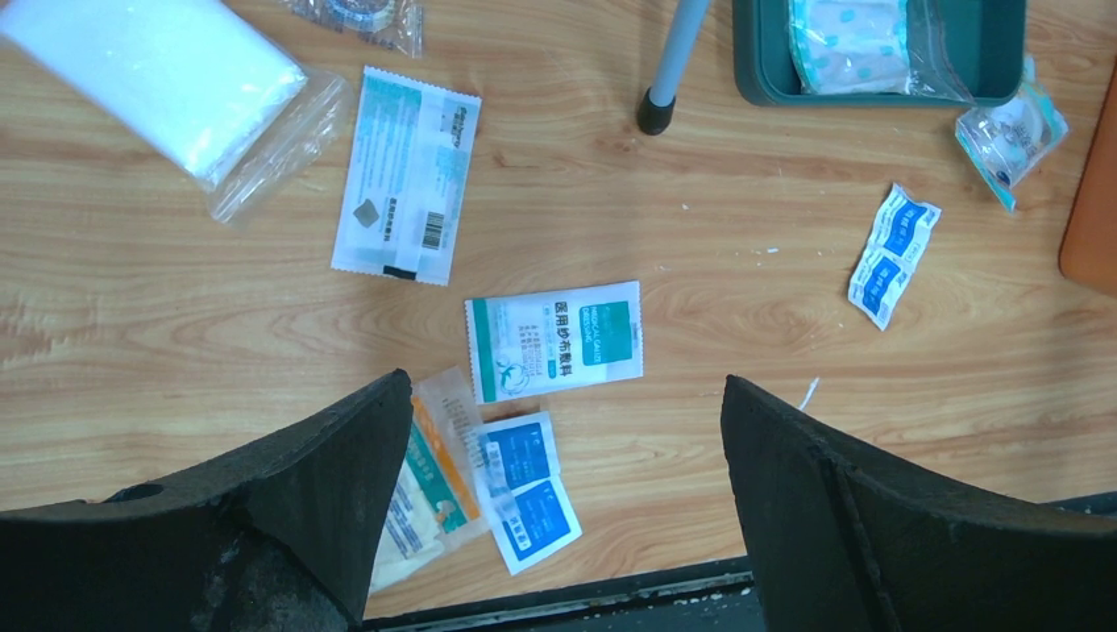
width of the green-and-white packet in scene	2.2 inches
nearer item, the dark green compartment tray vs the green-and-white packet	the green-and-white packet
